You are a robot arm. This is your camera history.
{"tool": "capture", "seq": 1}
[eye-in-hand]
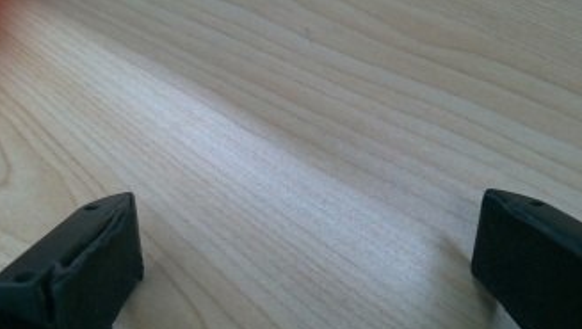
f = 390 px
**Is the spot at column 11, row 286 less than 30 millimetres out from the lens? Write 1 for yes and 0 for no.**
0

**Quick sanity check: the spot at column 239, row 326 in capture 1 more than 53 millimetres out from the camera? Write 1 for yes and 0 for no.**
1

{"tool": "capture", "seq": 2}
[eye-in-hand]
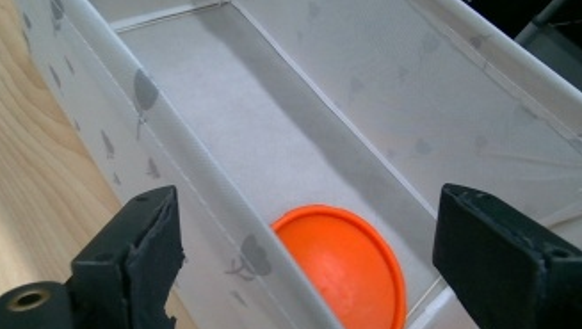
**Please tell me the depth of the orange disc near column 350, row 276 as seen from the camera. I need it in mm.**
356 millimetres

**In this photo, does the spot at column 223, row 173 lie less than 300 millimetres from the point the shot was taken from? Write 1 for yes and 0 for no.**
1

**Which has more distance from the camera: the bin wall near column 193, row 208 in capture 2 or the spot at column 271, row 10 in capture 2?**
the spot at column 271, row 10 in capture 2

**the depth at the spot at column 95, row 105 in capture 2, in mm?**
247 millimetres

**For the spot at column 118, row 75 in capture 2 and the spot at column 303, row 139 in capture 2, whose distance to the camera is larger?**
the spot at column 303, row 139 in capture 2

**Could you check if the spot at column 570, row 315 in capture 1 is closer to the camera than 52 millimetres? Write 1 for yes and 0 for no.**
0

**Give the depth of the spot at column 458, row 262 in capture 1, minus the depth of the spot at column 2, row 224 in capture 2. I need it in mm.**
-199 millimetres

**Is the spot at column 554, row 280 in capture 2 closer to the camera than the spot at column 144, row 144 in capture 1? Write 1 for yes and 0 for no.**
1

